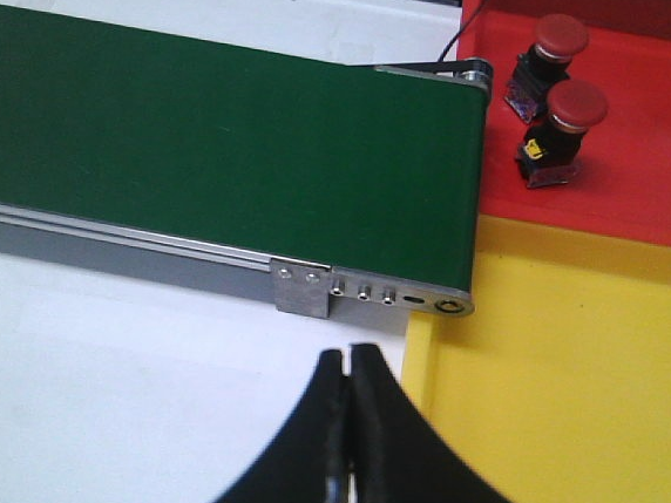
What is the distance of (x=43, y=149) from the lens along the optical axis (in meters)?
0.344

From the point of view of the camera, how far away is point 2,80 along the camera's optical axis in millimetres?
367

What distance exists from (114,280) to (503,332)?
0.256 m

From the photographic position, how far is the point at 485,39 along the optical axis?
19.67 inches

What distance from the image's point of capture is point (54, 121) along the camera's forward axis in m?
0.354

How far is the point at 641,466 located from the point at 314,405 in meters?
0.322

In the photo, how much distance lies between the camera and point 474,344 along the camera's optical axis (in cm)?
36.9

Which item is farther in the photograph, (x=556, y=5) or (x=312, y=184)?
(x=556, y=5)

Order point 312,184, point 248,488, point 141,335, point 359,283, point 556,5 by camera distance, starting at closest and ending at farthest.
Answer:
point 248,488 < point 359,283 < point 312,184 < point 141,335 < point 556,5

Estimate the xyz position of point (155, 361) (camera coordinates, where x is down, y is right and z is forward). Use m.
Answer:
(0.067, -0.110, 0.360)

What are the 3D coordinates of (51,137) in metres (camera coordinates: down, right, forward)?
(-0.068, -0.169, 0.348)

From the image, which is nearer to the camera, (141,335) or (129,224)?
(129,224)

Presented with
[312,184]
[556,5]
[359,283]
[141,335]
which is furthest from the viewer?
[556,5]

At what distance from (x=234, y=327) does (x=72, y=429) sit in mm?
106

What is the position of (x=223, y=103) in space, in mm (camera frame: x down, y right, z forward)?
(-93, -71, 365)

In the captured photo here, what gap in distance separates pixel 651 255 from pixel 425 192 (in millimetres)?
163

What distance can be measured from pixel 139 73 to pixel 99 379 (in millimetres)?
193

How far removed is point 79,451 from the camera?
334mm

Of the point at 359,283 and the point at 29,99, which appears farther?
the point at 29,99

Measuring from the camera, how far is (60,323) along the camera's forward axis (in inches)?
14.54

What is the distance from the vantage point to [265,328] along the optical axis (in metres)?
0.372

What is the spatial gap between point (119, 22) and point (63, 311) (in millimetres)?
261

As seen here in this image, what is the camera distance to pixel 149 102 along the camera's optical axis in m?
0.363
